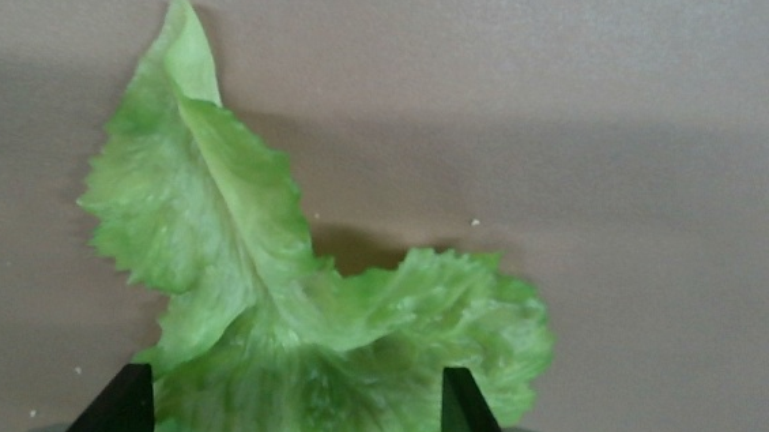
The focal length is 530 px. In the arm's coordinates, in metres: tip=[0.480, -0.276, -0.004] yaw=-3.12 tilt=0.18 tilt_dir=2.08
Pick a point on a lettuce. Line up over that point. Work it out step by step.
Lettuce: at (298, 371)
Going straight down, the gripper lands at: (302, 382)
Gap right in the image ≈ -0.001 m
Gap up in the image ≈ 0.013 m
Image right, in the arm's axes = (cos(yaw), sin(yaw)) = (cos(-3.12), sin(-3.12)) = (-1.000, -0.022)
Image up, in the arm's axes = (-sin(yaw), cos(yaw)) = (0.022, -1.000)
Move = gap right × image right + gap up × image up = -0.001 × (-1.000, -0.022) + 0.013 × (0.022, -1.000) = (0.001, -0.013) m
New position = tip + move = (0.480, -0.276) + (0.001, -0.013) = (0.481, -0.289) m
Distance to move = √(0.001² + (-0.013)²) = 0.013 m
Already lined up (within 0.02 m)? 0.013 < 0.02, so yes
